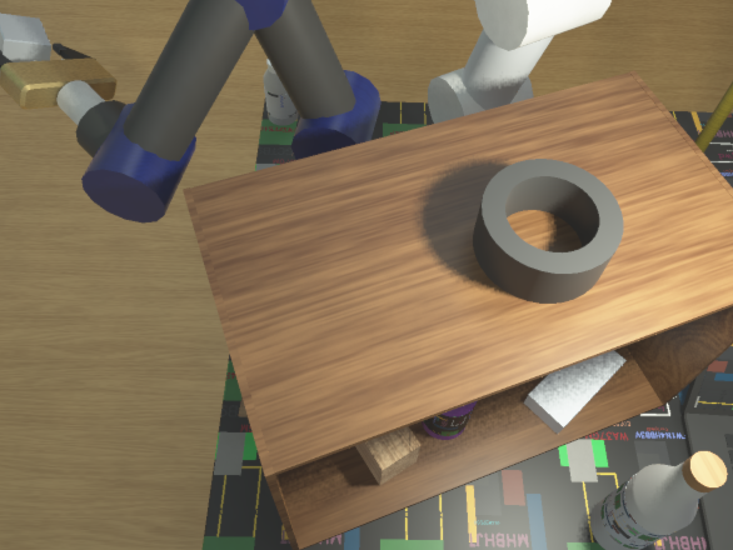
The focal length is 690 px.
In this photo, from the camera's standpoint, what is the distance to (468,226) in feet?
1.958

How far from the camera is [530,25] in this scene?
681 mm

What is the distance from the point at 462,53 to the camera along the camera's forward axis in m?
2.045

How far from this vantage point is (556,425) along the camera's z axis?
0.805 metres

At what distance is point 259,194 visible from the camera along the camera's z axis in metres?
0.609

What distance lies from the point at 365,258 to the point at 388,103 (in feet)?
1.907

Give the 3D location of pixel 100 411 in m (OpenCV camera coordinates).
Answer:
(-0.554, 0.284, 1.455)

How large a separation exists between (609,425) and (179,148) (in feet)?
1.924

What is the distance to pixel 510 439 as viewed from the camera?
812 millimetres

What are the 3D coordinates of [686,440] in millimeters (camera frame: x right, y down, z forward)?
(380, 196, 819)

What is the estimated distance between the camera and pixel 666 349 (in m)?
0.795

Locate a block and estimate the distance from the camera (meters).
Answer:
(572, 389), 0.816 meters

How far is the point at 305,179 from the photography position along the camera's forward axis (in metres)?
0.619

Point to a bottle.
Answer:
(654, 503)
